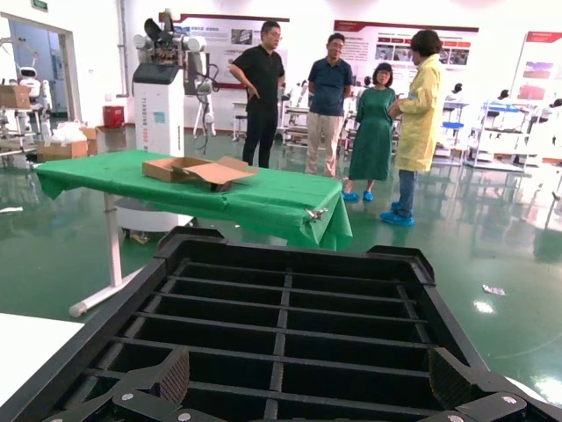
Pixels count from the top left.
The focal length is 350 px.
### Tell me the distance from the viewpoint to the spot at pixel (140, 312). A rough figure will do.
roughly 35 cm

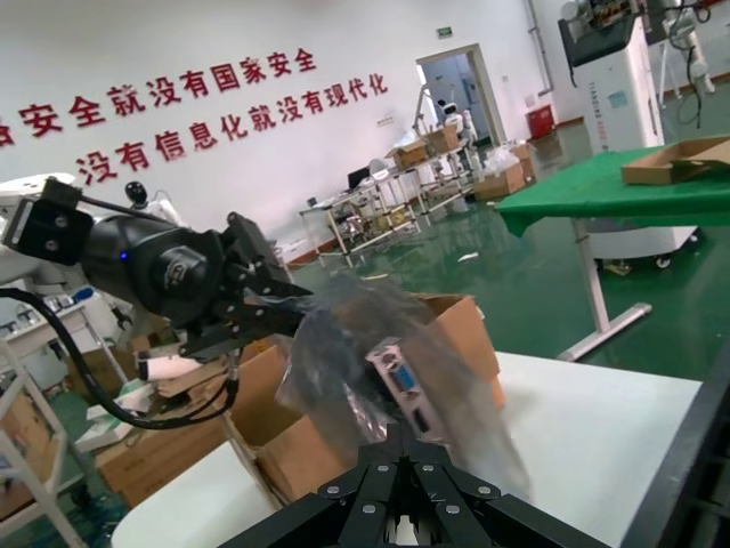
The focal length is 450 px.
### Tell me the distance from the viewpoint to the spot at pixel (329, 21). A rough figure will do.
roughly 537 cm

